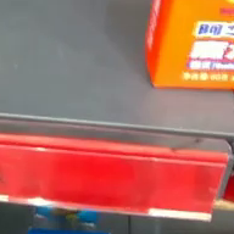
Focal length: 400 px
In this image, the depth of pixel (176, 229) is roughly 0.613 m.
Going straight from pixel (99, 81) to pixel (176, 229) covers 0.449 m.
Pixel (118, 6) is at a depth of 0.259 m.
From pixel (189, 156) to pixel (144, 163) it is 0.022 m.
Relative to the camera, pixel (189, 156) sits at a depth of 0.199 m.
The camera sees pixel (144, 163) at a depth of 0.200 m.
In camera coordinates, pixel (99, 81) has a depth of 0.218 m.
